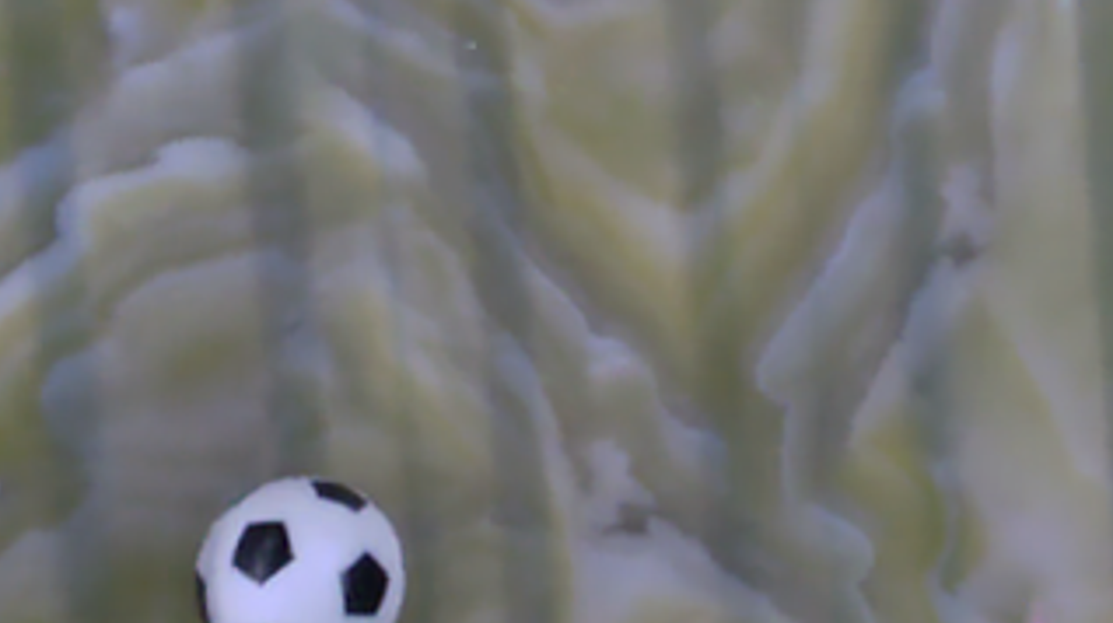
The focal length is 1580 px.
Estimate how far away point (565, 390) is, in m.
0.297
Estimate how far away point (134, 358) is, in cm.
28.8
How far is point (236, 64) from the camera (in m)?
0.289
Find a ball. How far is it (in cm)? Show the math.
Location: (302, 561)
Edges: (197, 582), (404, 582)
Size in the image = 404 - 197 = 207 px
Real size ≈ 3.4 cm
Depth = focal length * real size / size in the image = 1580 * 3.4 / 207 = 26.0 cm
